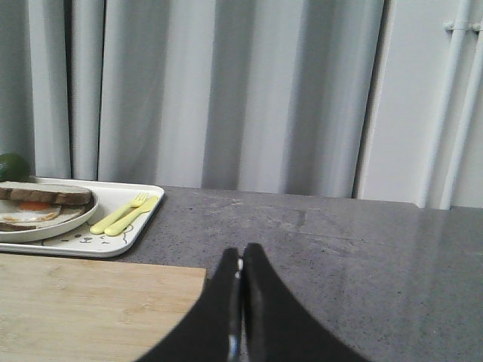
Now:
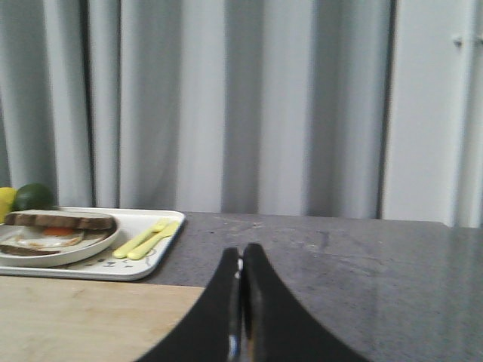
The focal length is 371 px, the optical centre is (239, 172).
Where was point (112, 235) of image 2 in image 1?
[90, 211]
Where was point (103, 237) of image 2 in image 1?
[81, 212]
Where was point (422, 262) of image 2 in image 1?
[390, 243]
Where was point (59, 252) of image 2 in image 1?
[35, 227]
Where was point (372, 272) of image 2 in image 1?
[342, 252]
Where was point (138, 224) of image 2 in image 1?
[117, 198]
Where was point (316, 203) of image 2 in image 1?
[295, 180]
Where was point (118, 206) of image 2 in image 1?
[96, 177]
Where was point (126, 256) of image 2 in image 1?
[103, 231]
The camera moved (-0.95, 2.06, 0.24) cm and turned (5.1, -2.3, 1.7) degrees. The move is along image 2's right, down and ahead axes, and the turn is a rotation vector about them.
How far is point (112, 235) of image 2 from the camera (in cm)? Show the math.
Match in image 1: (90, 211)
Lens distortion: small
Corrected for the turn = (90, 211) rotated by (-5.1, 2.3, -1.7) degrees = (107, 248)
Shift in y = 248 - 235 = 13 px
Pixels from centre = 248 - 172 = 76 px
Depth = (focal length * move down - pixels from centre * move ahead) / shift = (371 * 2.06 - 76 * 0.24) / 13 = (764.26 - 18.24) / 13 = 746.02 / 13 = 57.4 cm
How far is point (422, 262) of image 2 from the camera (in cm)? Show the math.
Match in image 1: (390, 243)
Lens distortion: small
Corrected for the turn = (390, 243) rotated by (-5.1, 2.3, -1.7) degrees = (414, 275)
Shift in y = 275 - 262 = 13 px
Pixels from centre = 275 - 172 = 103 px
Depth = (focal length * move down - pixels from centre * move ahead) / shift = (371 * 2.06 - 103 * 0.24) / 13 = (764.26 - 24.72) / 13 = 739.54 / 13 = 56.9 cm
